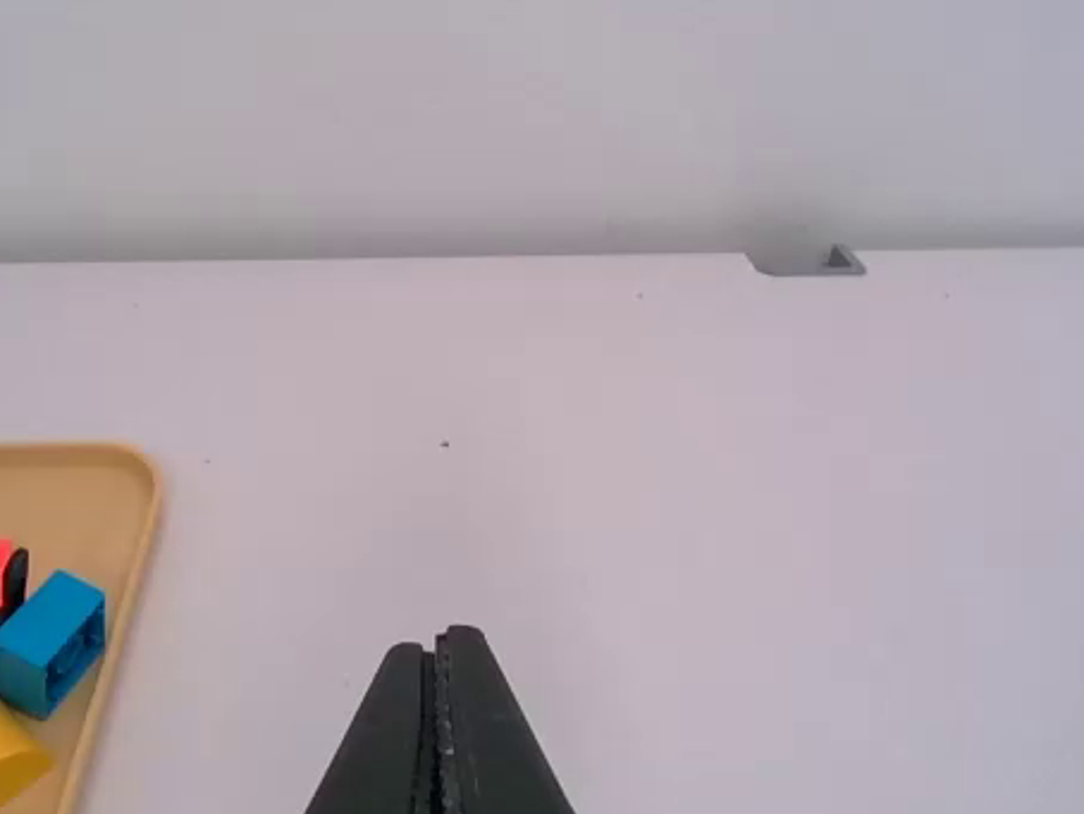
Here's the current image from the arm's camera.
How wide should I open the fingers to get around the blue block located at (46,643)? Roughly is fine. 0.04 metres.
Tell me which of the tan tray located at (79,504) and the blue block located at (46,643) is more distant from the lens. The tan tray.
